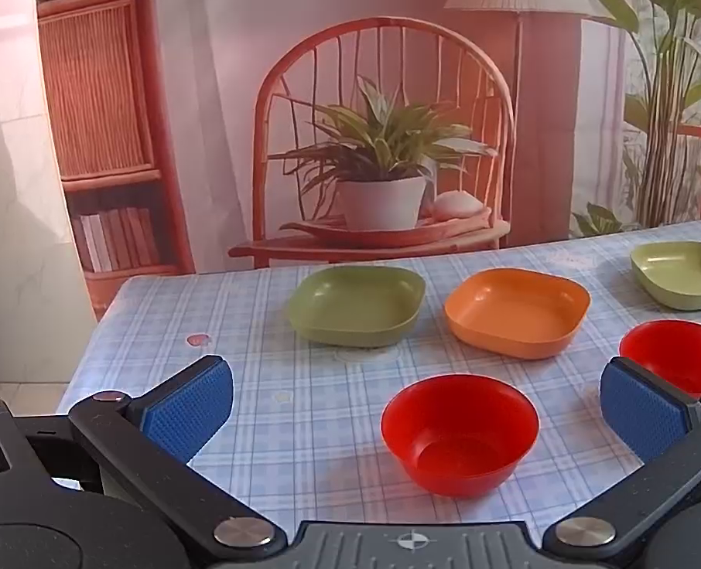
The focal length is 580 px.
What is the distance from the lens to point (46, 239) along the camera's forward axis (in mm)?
1247

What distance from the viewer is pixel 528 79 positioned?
0.846m

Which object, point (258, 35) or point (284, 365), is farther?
point (258, 35)

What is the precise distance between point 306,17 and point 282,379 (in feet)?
1.720

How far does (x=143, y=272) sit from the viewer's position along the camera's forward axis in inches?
37.49

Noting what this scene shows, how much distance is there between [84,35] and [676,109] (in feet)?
3.289

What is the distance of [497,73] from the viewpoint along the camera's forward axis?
2.753 feet

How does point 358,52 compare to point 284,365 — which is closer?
point 284,365

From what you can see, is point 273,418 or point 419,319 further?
point 419,319

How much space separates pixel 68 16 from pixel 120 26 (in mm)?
93

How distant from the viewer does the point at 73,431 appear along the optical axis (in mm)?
92

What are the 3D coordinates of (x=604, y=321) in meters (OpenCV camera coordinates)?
(0.284, 0.046, 0.609)

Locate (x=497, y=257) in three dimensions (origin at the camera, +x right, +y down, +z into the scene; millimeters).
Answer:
(204, -37, 788)

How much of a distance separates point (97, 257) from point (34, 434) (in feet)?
3.032

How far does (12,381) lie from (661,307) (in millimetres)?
1587

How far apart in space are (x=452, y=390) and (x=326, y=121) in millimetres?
531

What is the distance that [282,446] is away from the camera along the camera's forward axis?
0.486 meters

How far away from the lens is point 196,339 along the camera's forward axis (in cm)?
64.7

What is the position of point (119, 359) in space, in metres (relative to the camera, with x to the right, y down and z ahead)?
(-0.260, 0.088, 0.613)

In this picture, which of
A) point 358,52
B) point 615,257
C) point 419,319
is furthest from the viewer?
point 358,52

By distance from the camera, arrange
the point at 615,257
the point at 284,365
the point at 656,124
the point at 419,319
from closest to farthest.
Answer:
the point at 284,365 → the point at 419,319 → the point at 615,257 → the point at 656,124

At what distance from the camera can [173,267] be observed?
3.122 feet

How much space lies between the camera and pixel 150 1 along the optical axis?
748 mm
